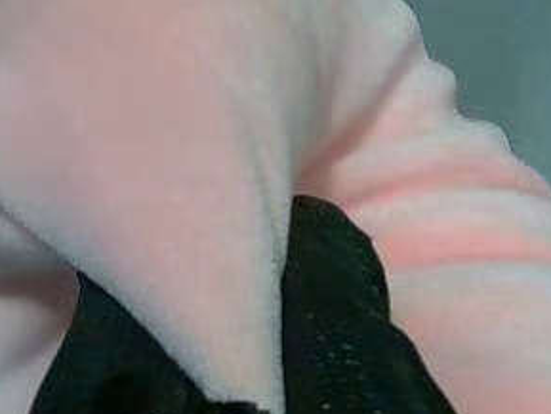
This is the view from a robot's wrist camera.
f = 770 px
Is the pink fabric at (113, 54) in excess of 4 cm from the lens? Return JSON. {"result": true}
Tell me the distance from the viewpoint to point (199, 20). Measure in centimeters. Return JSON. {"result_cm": 8.4}
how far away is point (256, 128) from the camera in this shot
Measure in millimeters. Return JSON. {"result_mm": 75}
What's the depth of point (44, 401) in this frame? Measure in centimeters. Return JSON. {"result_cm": 6.0}
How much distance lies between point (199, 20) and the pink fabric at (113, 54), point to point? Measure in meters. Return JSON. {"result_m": 0.011}
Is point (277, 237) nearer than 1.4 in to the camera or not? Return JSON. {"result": false}
